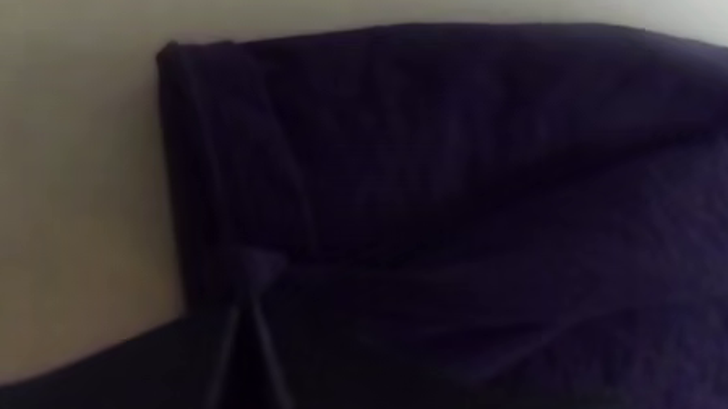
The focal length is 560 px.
At what distance from the camera does the spot at pixel (141,140) appear (millimetres)?
147
For this image, determine the depth of the spot at pixel (88,292). Report lengths in millimetres.
129
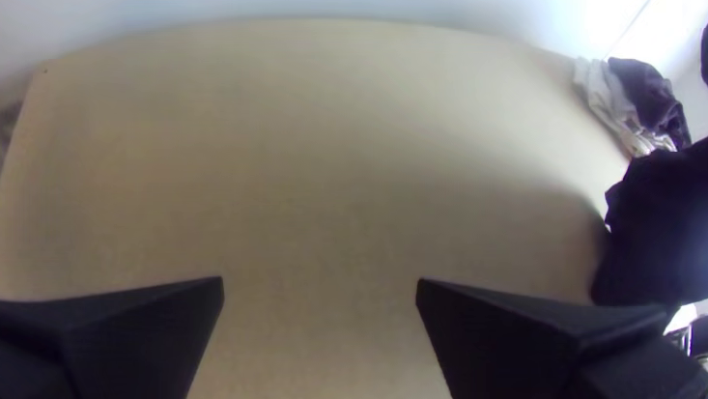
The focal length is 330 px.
At what distance from the camera does the spot at pixel (457,86) appear (millimetres)?
452
For this image, determine the depth of the spot at pixel (305,198). Report lengths in millimetres.
318
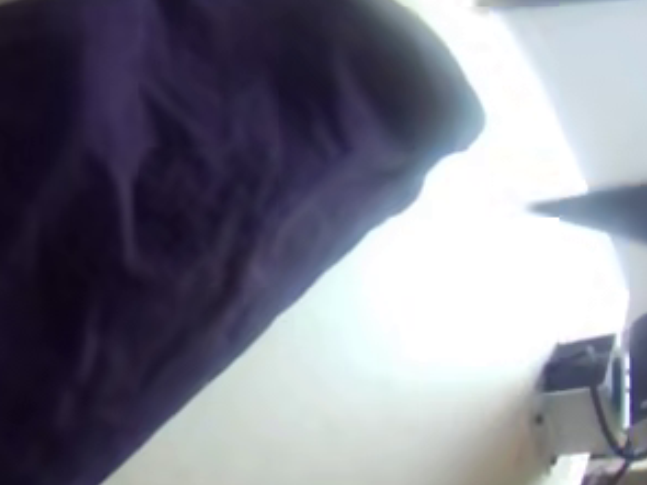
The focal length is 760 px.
At what distance from the camera does the spot at pixel (349,299) appear (millimetres)?
392
For this image, determine the depth of the spot at pixel (235,170). Report lengths in millimetres.
250
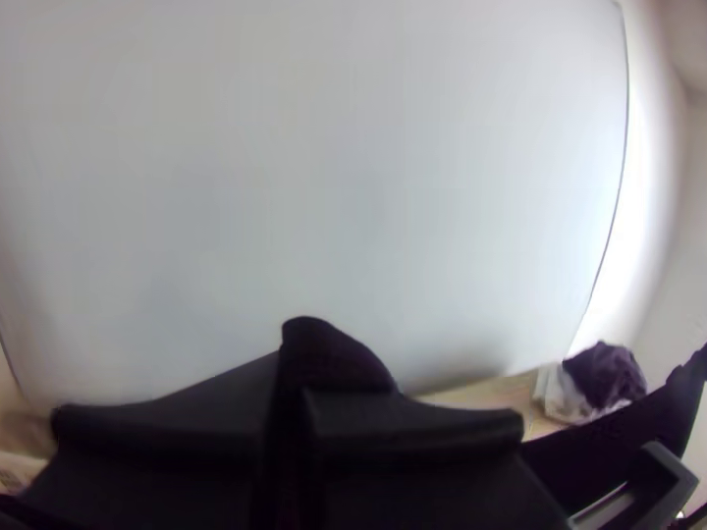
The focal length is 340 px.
At what distance from the camera does the spot at pixel (306,80) appear (millimetres)?
505
For this image, determine the depth of the spot at pixel (99,282). Report lengths in millimetres.
519
